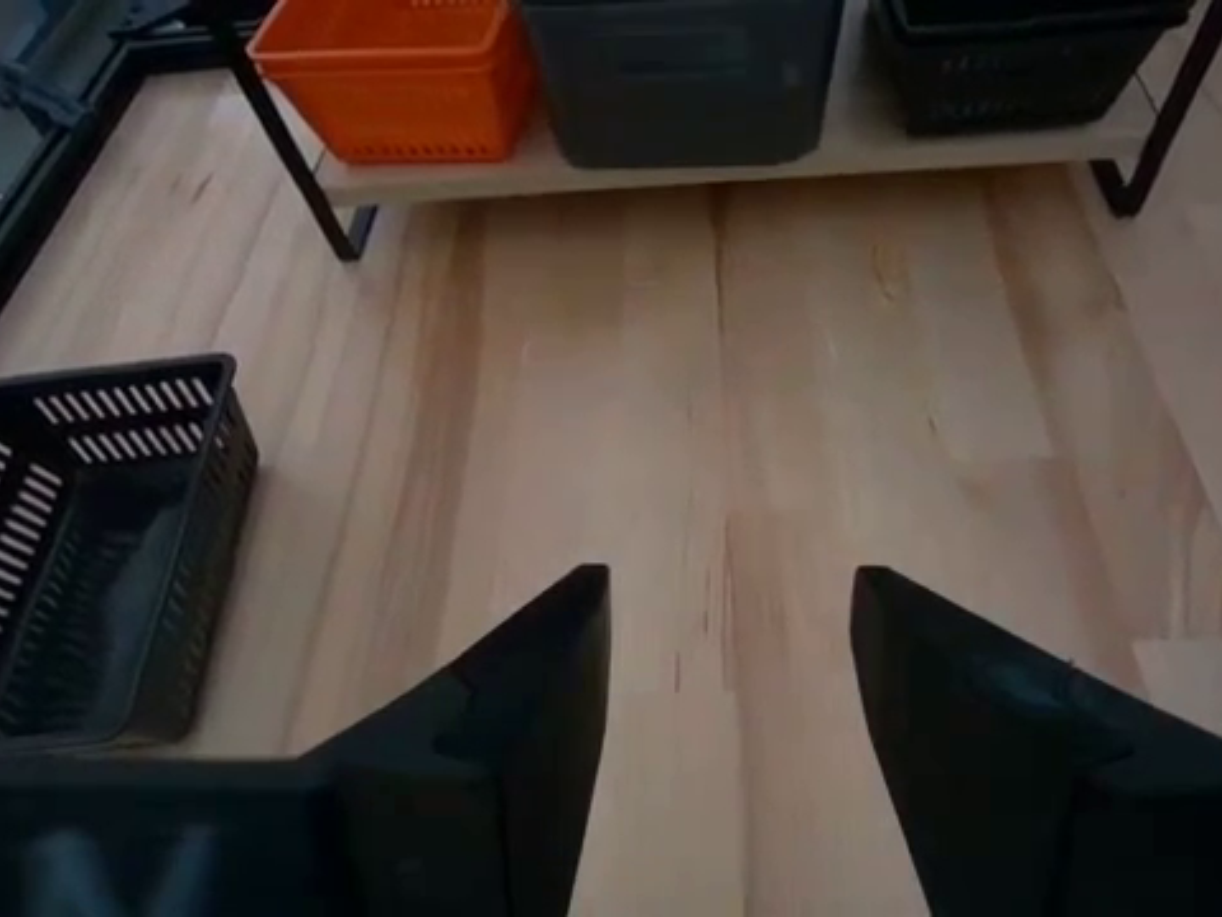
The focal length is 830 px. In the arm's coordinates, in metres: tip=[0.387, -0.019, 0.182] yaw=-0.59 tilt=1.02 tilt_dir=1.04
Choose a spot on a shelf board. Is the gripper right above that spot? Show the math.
Shelf board: pixel (864, 149)
Where the gripper would land: (767, 900)
Offset right in the image ≈ 0.069 m
Offset up in the image ≈ 0.301 m
Image right, in the arm's axes = (cos(yaw), sin(yaw)) = (cos(-0.59), sin(-0.59)) = (0.831, -0.556)
Image up, in the arm's axes = (-sin(yaw), cos(yaw)) = (0.556, 0.831)
Move = offset right × image right + offset up × image up = 0.069 × (0.831, -0.556) + 0.301 × (0.556, 0.831) = (0.225, 0.212) m
Target = tip + move = (0.387, -0.019) + (0.225, 0.212) = (0.612, 0.193) m
Distance to move = √(0.225² + 0.212²) = 0.309 m
Lined up (within 0.02 m)? 0.309 ≥ 0.02, so no
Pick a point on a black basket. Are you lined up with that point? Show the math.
Black basket: pixel (39, 607)
Where the gripper would land: (767, 900)
Offset right in the image ≈ -0.291 m
Offset up in the image ≈ 0.112 m
Image right, in the arm's axes = (cos(yaw), sin(yaw)) = (cos(-0.59), sin(-0.59)) = (0.831, -0.556)
Image up, in the arm's axes = (-sin(yaw), cos(yaw)) = (0.556, 0.831)
Move = offset right × image right + offset up × image up = -0.291 × (0.831, -0.556) + 0.112 × (0.556, 0.831) = (-0.180, 0.255) m
Target = tip + move = (0.387, -0.019) + (-0.180, 0.255) = (0.207, 0.236) m
Distance to move = √((-0.180)² + 0.255²) = 0.312 m
Lined up (within 0.02 m)? 0.312 ≥ 0.02, so no
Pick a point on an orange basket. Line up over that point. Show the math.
Orange basket: pixel (400, 75)
Where the gripper would land: (767, 900)
Offset right in the image ≈ -0.134 m
Offset up in the image ≈ 0.300 m
Image right, in the arm's axes = (cos(yaw), sin(yaw)) = (cos(-0.59), sin(-0.59)) = (0.831, -0.556)
Image up, in the arm's axes = (-sin(yaw), cos(yaw)) = (0.556, 0.831)
Move = offset right × image right + offset up × image up = -0.134 × (0.831, -0.556) + 0.300 × (0.556, 0.831) = (0.055, 0.324) m
Target = tip + move = (0.387, -0.019) + (0.055, 0.324) = (0.442, 0.305) m
Distance to move = √(0.055² + 0.324²) = 0.329 m
Lined up before the move (within 0.02 m)? 0.329 ≥ 0.02, so no
